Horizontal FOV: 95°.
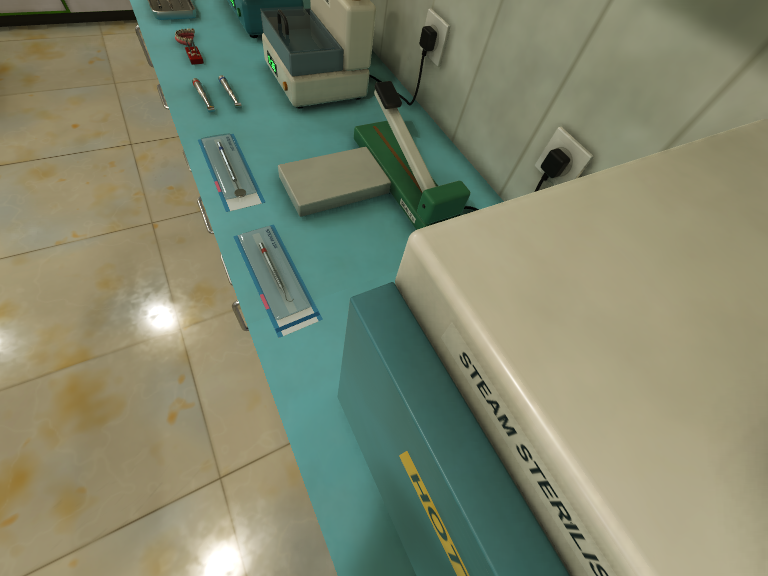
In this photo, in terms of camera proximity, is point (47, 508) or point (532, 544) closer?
point (532, 544)

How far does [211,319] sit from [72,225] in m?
0.825

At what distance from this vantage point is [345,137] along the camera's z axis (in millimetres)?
826

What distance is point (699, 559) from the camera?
14.0 cm

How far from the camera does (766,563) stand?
0.469ft

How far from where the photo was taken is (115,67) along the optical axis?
223.7 centimetres

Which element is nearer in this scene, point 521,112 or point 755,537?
point 755,537

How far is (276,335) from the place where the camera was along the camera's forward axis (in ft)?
1.802

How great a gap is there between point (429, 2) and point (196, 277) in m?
1.345

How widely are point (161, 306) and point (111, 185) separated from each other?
78.3cm

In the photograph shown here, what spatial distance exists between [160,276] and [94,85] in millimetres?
1522

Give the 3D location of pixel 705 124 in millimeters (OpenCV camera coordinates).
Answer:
(405, -206, 442)

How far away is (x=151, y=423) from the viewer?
123.4 centimetres

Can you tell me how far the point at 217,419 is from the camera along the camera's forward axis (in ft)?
4.171

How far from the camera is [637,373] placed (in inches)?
7.10

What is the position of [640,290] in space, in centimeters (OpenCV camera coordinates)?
(15.4, 0.2, 21.1)

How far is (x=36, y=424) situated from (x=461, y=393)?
1606 millimetres

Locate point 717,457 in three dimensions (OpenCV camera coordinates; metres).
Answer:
(0.155, 0.079, 0.163)

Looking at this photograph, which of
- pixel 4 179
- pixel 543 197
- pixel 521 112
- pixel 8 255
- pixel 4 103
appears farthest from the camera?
pixel 4 103

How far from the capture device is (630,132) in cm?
52.0

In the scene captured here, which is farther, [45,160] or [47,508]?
[45,160]

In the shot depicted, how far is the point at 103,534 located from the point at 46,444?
36.3 centimetres

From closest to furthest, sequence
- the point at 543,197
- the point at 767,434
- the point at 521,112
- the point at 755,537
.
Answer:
the point at 755,537 < the point at 767,434 < the point at 543,197 < the point at 521,112
